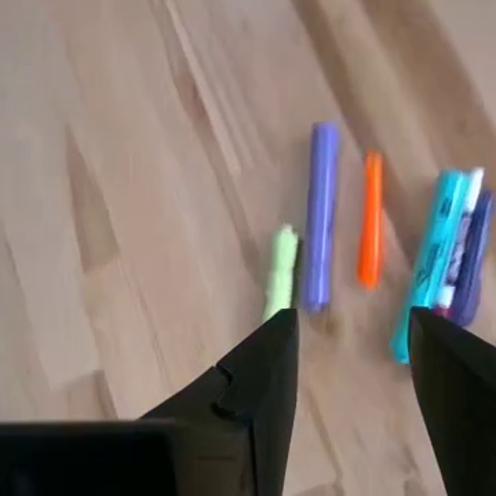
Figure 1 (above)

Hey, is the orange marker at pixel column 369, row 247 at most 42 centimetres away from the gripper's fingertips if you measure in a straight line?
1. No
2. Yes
2. Yes
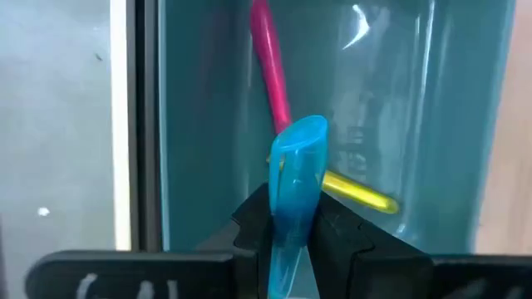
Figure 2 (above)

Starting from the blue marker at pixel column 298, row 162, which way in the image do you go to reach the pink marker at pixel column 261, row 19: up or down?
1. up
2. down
1. up
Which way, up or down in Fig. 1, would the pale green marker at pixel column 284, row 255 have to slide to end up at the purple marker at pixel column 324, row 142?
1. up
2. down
1. up
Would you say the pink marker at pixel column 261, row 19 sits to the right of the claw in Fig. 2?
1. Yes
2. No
2. No
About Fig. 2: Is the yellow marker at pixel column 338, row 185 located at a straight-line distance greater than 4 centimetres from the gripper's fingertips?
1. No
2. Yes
2. Yes
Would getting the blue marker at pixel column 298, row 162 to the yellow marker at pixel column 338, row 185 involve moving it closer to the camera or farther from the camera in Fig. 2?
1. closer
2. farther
2. farther
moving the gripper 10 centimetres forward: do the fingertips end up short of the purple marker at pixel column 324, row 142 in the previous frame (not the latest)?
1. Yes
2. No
1. Yes
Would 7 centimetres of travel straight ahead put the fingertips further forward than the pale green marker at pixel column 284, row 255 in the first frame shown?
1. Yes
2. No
2. No
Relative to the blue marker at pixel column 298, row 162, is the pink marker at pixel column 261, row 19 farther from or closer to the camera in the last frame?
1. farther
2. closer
1. farther
